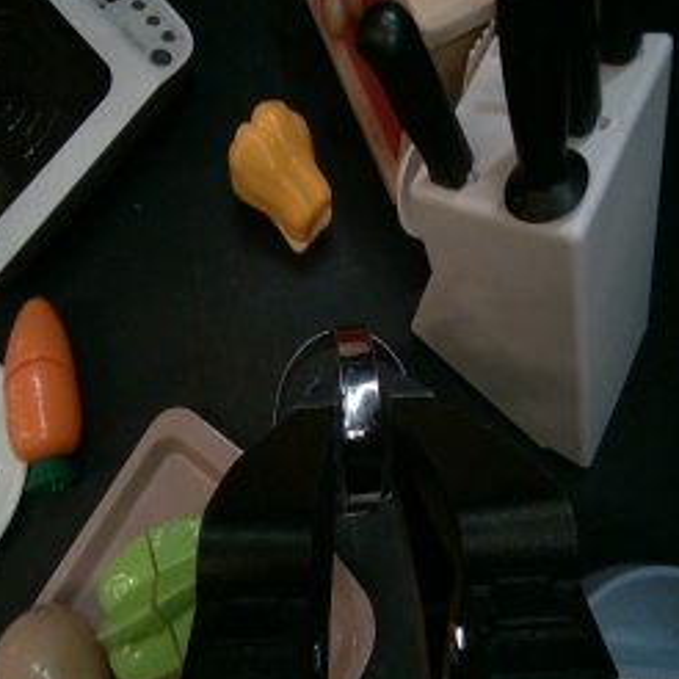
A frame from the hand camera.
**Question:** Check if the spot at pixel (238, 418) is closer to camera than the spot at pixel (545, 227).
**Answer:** No

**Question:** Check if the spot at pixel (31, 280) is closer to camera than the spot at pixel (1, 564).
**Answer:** No

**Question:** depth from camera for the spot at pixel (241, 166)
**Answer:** 227 mm

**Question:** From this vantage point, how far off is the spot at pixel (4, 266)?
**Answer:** 227 mm

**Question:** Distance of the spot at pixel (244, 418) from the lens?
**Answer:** 234 mm

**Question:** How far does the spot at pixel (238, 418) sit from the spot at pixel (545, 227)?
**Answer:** 165 mm

